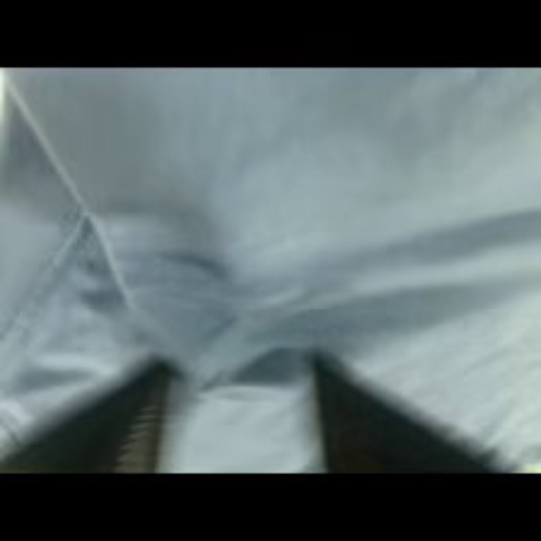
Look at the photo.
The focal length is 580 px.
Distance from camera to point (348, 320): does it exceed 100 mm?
Yes

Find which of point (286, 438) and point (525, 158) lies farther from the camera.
Point (286, 438)

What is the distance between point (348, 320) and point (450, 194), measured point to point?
67 mm

